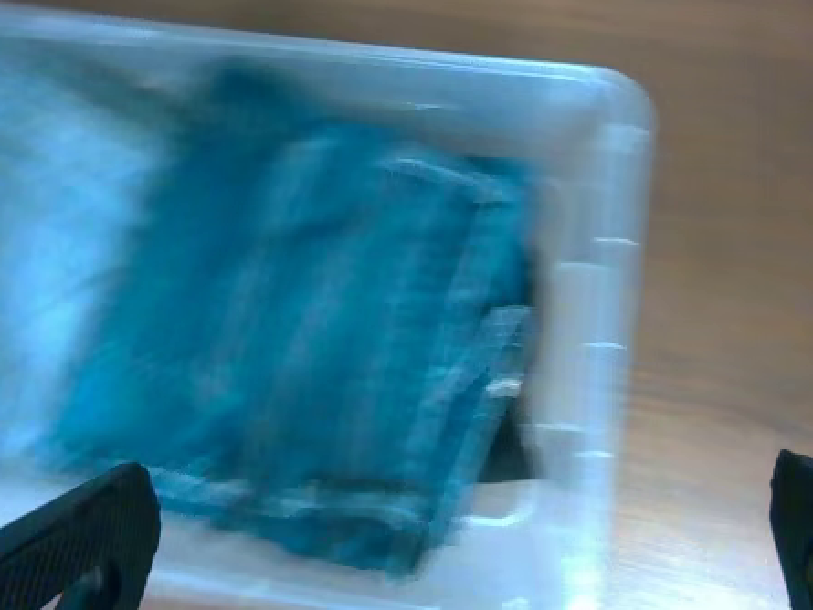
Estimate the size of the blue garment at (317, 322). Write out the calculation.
Actual size ≈ 21.0 cm
Edge pixels: (244, 528), (386, 131)
Size in the image = √((386 − 244)² + (528 − 131)²) = 422 px
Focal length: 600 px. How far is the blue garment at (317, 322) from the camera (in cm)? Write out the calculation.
Depth = focal length × actual size / size in the image = 600 × 21.0 / 422 = 29.9 cm
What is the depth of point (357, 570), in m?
0.284
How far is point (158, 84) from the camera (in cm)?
32.7
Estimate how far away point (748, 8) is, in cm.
44.8
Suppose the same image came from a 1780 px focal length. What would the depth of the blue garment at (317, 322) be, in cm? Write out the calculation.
Depth = focal length × actual size / size in the image = 1780 × 21.0 / 422 = 88.6 cm
